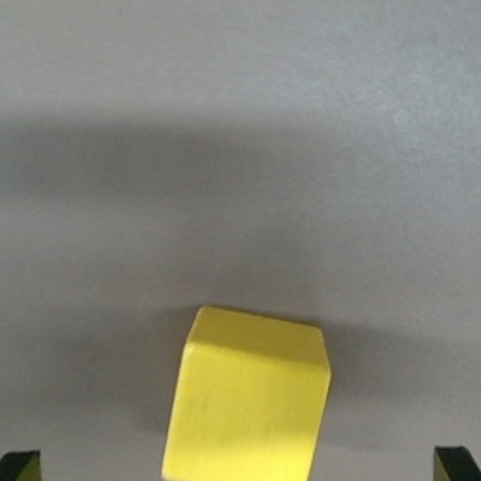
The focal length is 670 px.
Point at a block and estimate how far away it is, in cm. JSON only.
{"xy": [246, 404], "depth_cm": 22.2}
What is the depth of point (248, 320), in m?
0.253
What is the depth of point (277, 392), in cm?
22.1
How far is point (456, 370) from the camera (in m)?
0.265
